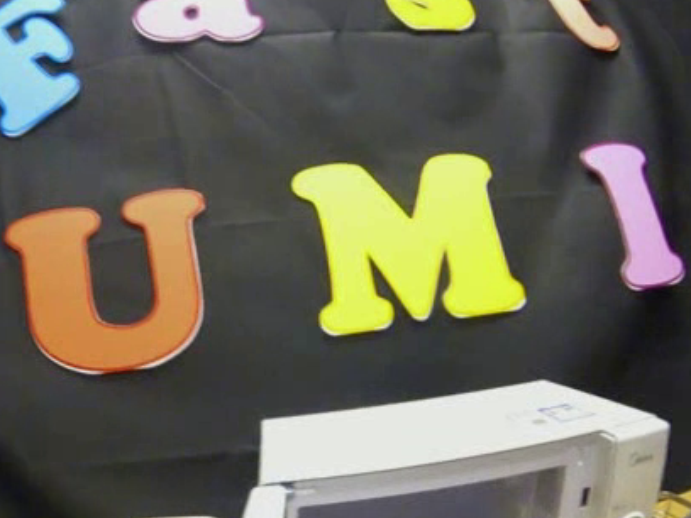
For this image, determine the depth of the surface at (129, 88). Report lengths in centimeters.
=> 80.1 centimeters
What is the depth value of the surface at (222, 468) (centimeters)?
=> 68.9 centimeters
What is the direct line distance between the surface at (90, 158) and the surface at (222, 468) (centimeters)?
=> 56.4 centimeters
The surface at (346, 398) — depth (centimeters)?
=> 76.6 centimeters
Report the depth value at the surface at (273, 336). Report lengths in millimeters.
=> 759 millimeters
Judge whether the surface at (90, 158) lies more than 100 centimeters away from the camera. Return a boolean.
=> false
